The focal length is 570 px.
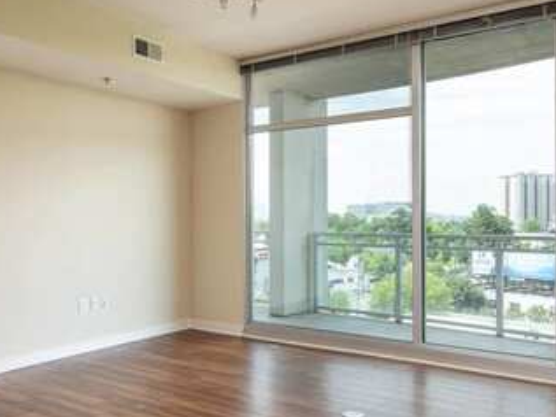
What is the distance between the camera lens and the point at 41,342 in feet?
15.7

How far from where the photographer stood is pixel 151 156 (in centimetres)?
596

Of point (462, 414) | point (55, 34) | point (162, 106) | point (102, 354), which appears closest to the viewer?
point (462, 414)

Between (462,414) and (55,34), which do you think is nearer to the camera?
(462,414)

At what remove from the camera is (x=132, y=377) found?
4274 mm

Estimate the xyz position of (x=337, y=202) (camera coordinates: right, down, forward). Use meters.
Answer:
(0.58, -0.05, 5.59)

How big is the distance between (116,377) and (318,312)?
7.36 feet

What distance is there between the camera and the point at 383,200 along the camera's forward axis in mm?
5224

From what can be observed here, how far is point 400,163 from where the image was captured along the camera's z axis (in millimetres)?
5091

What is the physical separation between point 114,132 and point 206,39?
1.26m

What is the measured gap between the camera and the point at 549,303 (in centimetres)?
439

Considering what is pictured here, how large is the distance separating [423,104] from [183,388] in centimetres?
305

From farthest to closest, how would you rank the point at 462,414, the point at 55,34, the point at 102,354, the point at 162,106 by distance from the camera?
the point at 162,106, the point at 102,354, the point at 55,34, the point at 462,414

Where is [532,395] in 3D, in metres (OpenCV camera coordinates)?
(1.75, 1.29, 3.84)

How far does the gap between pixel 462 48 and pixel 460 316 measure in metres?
2.22

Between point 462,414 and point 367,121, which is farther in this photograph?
point 367,121

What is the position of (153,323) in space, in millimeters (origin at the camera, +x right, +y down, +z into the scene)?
(-1323, 1226, 5922)

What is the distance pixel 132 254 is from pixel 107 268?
337 mm

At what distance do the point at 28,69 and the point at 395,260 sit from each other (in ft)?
11.5

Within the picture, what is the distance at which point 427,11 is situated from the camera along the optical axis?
4637mm

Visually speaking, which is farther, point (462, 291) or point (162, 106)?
point (162, 106)

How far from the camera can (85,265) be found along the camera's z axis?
17.2ft

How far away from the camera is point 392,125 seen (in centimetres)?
516
